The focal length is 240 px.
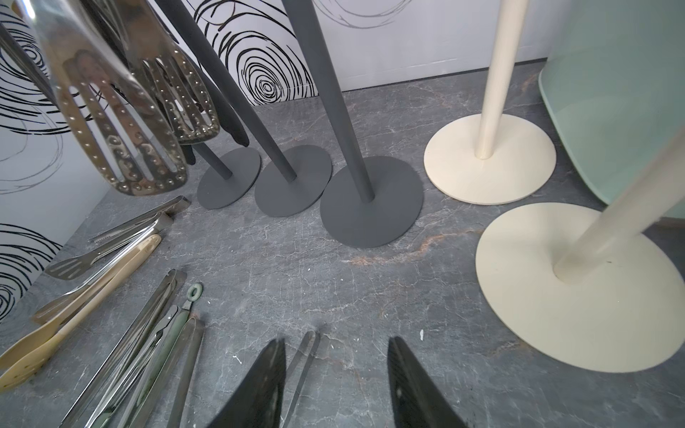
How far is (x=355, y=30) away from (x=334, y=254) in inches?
14.78

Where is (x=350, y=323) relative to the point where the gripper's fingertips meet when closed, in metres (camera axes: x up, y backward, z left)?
(-0.059, -0.159, -0.016)

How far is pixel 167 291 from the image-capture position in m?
0.359

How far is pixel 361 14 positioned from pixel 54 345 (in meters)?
0.690

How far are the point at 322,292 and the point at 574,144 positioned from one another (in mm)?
299

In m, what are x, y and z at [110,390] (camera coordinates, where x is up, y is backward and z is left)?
(-0.204, -0.295, 0.278)

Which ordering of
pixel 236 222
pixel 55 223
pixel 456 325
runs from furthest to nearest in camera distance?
pixel 55 223, pixel 236 222, pixel 456 325

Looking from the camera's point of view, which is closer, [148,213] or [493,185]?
[493,185]

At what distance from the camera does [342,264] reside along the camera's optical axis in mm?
292

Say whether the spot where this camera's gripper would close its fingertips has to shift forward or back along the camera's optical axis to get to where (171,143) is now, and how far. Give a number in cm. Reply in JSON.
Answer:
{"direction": "forward", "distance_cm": 3.6}

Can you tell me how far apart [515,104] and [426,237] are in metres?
0.223

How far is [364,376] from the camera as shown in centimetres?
22.6

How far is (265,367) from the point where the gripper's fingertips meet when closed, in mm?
30

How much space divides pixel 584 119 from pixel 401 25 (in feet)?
0.982

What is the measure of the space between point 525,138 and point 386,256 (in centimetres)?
21.6

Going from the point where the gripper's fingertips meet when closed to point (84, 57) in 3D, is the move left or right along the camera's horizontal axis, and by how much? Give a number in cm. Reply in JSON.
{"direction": "left", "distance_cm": 11.4}

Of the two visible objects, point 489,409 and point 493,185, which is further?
point 493,185

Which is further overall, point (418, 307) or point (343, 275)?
point (343, 275)

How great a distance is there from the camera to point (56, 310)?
0.381 meters

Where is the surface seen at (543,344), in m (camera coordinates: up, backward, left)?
(-0.099, -0.194, -0.169)

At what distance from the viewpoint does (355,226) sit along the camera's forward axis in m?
0.314

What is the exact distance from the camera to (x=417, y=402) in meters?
0.063

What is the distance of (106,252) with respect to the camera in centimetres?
45.5

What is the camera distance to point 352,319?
0.256 m

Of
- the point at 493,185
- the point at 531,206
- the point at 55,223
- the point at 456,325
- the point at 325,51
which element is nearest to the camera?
the point at 325,51

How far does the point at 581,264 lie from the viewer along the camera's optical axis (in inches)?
7.24

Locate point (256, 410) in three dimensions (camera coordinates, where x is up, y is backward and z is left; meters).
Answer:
(-0.049, -0.064, 0.021)
